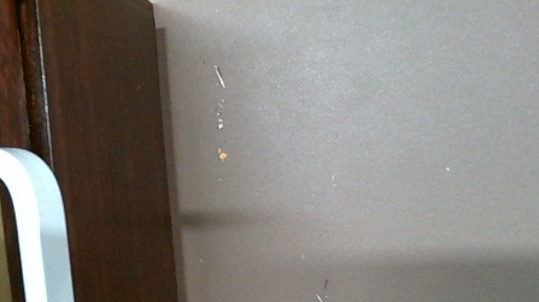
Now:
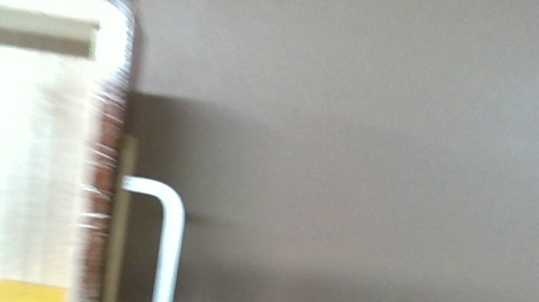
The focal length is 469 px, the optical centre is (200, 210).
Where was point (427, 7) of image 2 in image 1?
out of view
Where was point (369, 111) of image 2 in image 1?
out of view
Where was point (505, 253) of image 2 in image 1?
out of view
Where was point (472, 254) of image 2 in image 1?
out of view
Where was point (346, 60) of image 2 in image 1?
out of view
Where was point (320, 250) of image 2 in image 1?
out of view
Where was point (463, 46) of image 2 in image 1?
out of view
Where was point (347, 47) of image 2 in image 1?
out of view
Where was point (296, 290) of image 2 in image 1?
out of view
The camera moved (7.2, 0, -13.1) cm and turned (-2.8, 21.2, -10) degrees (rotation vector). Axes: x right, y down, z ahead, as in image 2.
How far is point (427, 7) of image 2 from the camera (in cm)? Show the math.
Match in image 1: out of view, so can't triangulate
Depth by eye ≈ 36.4 cm
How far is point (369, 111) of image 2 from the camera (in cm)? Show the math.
Match in image 1: out of view, so can't triangulate
Depth by eye ≈ 37.4 cm
